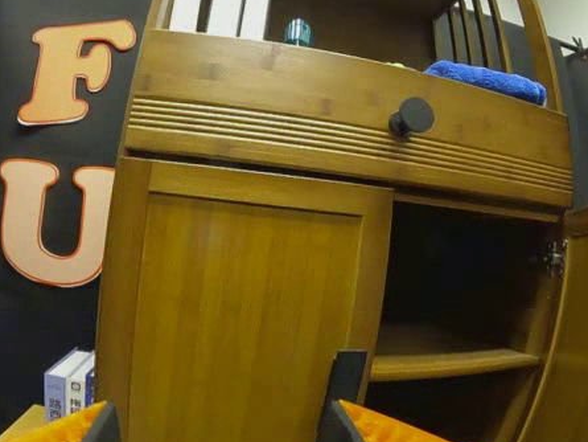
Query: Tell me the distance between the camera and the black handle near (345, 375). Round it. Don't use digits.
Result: Thirty-nine centimetres
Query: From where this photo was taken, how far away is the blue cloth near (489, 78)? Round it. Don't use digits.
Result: Fifty-one centimetres
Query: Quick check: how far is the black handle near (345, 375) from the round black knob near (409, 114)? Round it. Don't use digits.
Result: Thirty centimetres
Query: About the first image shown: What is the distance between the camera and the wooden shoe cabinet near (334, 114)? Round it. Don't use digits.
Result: Forty-two centimetres
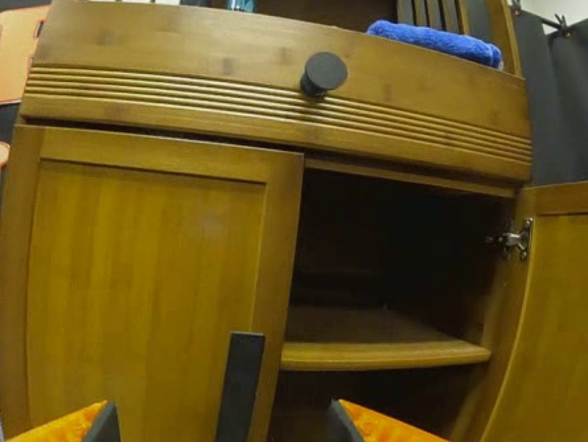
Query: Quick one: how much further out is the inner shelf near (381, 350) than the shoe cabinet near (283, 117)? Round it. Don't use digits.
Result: Seven centimetres
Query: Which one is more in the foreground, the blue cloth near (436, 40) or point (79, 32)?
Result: Point (79, 32)
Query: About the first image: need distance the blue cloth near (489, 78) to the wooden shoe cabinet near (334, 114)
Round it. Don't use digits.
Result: Twenty-six centimetres
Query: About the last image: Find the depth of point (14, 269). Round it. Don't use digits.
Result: Thirty-two centimetres
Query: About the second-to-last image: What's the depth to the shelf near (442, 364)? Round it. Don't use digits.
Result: Forty-eight centimetres
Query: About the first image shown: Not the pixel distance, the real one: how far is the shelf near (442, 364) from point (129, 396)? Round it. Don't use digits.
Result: Thirty-six centimetres
